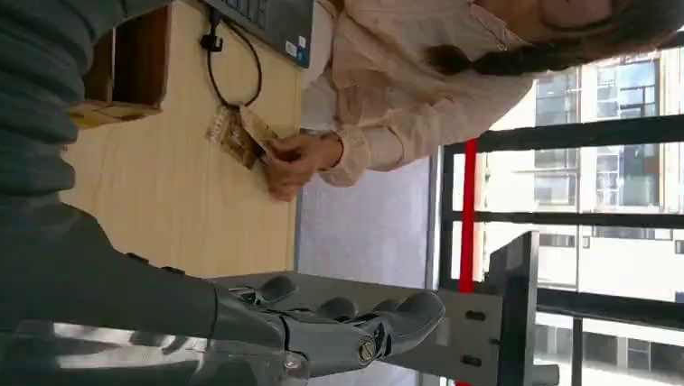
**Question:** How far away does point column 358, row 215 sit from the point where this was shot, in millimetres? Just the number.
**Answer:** 2233

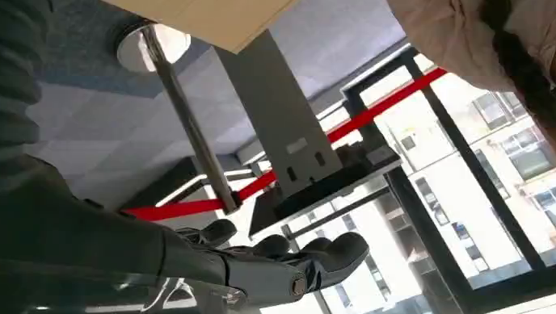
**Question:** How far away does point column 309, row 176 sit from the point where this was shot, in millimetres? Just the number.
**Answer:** 1082

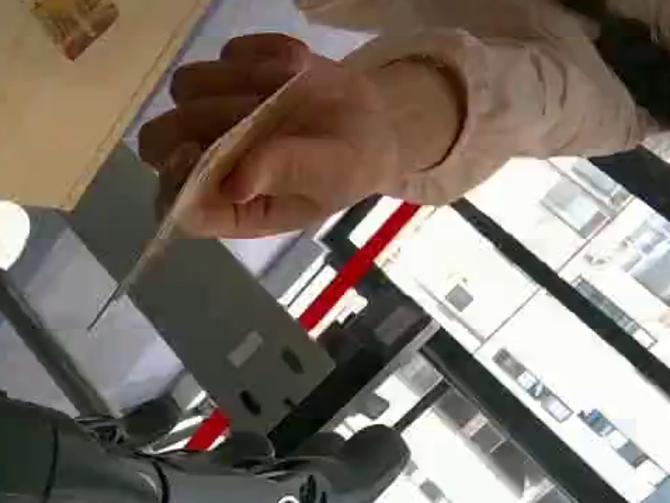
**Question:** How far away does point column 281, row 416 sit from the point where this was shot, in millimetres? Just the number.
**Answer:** 985

